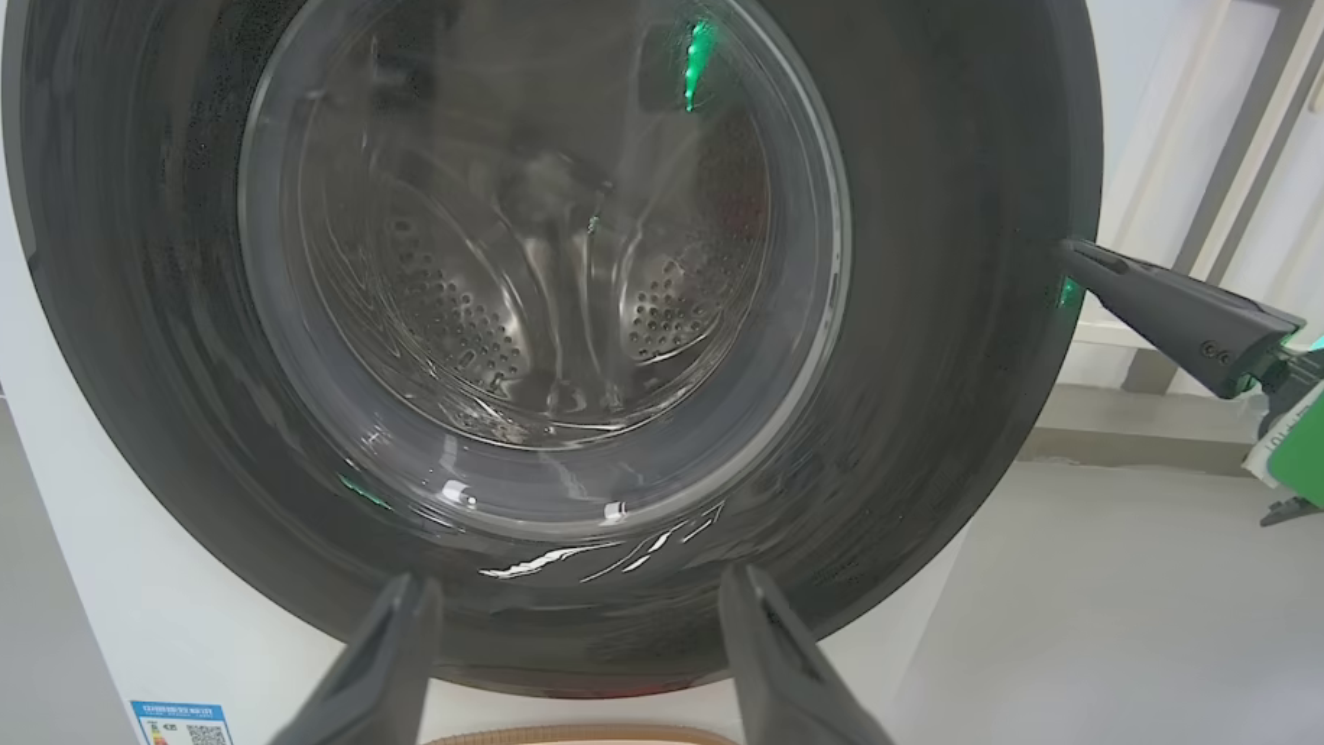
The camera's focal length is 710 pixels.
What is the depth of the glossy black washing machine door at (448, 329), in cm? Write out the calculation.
True size ≈ 47.7 cm
Edges: (52, 329), (1071, 329)
Size in pixels = 1071 - 52 = 1019 px
Depth = focal length × true size / size in pixels = 710 × 47.7 / 1019 = 33.2 cm
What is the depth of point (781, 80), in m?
0.319
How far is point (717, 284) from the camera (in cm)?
40.4
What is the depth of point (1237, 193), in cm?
127.2
